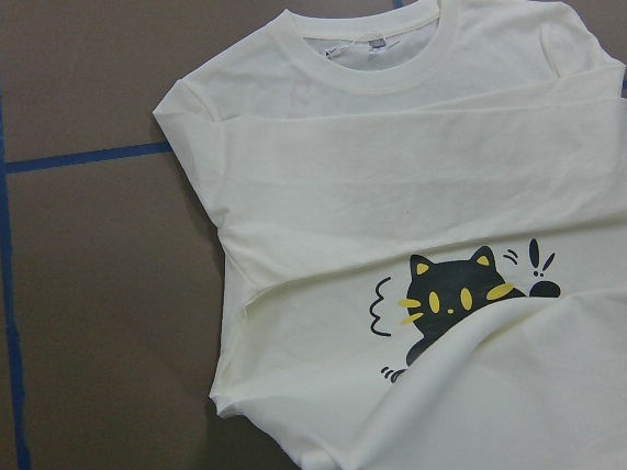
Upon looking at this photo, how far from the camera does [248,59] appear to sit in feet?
1.629

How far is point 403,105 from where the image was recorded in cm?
50.5

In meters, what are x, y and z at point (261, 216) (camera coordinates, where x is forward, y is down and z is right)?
(0.462, -0.016, -0.047)

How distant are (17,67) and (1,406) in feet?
0.981

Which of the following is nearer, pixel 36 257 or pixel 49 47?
pixel 36 257

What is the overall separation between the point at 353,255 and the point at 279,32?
0.235 meters

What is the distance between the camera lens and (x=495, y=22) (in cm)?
54.0

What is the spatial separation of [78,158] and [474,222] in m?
0.370

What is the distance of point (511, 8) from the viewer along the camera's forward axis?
547mm

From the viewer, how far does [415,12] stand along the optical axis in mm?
531

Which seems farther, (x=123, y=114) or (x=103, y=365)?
(x=123, y=114)

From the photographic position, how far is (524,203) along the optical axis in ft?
1.634

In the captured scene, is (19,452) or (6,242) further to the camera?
(6,242)

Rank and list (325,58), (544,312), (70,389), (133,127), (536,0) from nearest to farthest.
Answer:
1. (544,312)
2. (70,389)
3. (133,127)
4. (325,58)
5. (536,0)

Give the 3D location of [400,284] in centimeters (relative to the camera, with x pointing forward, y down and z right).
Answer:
(46.6, 4.6, 7.9)

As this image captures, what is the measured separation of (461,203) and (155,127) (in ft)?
0.975

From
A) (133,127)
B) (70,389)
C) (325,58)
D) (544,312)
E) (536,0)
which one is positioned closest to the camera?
(544,312)

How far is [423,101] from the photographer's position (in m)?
0.509

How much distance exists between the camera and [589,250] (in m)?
0.496

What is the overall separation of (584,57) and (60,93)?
0.527 meters

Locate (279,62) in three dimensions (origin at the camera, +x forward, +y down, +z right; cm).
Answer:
(50.0, -17.0, -3.3)

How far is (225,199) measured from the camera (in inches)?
18.17

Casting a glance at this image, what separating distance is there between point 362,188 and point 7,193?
315 millimetres
